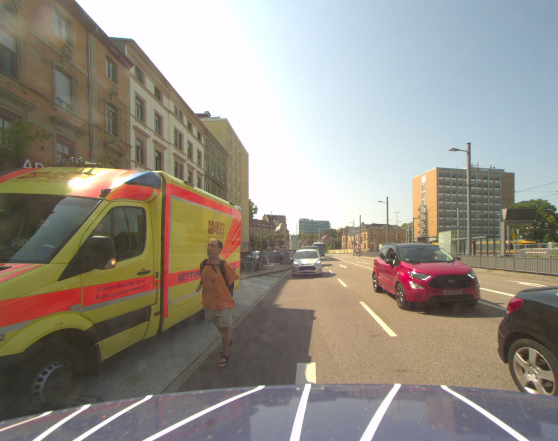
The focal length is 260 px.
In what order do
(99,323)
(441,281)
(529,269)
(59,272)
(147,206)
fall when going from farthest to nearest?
(529,269) > (441,281) > (147,206) > (99,323) > (59,272)

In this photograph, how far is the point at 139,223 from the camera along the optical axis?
381 centimetres

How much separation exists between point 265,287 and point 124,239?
8345 mm

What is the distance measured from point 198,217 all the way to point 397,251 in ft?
17.3

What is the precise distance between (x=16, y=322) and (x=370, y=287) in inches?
392

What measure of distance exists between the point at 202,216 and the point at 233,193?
43.1 metres

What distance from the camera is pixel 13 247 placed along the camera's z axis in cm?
392

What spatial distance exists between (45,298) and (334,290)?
28.4 feet

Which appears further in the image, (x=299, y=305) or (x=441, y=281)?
(x=299, y=305)

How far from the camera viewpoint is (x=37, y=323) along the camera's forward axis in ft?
7.89

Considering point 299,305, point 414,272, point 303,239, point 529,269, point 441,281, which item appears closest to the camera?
point 441,281

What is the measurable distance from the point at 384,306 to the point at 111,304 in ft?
20.0

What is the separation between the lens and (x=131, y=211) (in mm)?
3665

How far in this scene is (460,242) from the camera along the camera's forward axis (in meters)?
38.6

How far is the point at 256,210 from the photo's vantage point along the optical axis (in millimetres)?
77162

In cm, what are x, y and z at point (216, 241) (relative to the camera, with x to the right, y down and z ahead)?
(-129, 48, 591)

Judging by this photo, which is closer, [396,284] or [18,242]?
[18,242]

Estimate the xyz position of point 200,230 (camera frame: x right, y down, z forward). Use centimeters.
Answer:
(-139, 21, 511)

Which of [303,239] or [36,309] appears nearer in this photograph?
[36,309]

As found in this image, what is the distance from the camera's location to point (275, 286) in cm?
1176

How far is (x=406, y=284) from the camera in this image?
5.57 metres

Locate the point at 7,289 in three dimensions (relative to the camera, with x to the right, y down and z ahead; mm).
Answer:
(-2145, 571, 2343)

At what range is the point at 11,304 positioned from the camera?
227cm
